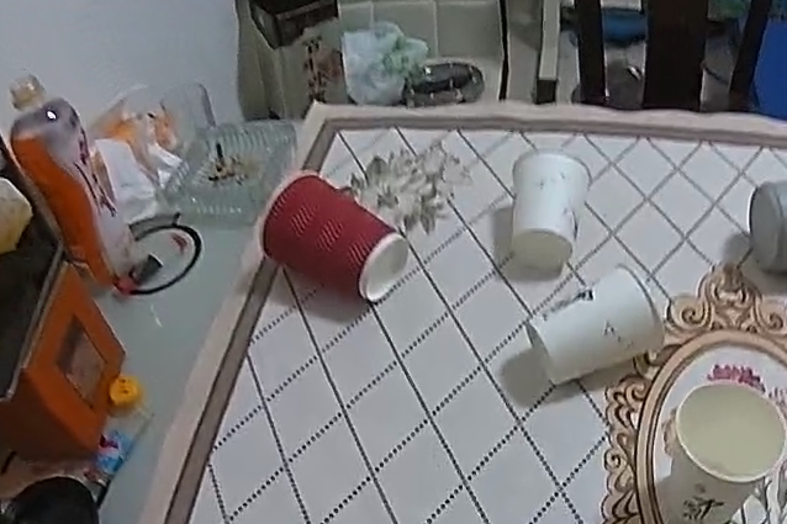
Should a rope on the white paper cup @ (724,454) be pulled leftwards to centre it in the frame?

yes

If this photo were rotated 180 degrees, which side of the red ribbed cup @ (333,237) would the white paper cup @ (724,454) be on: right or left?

left

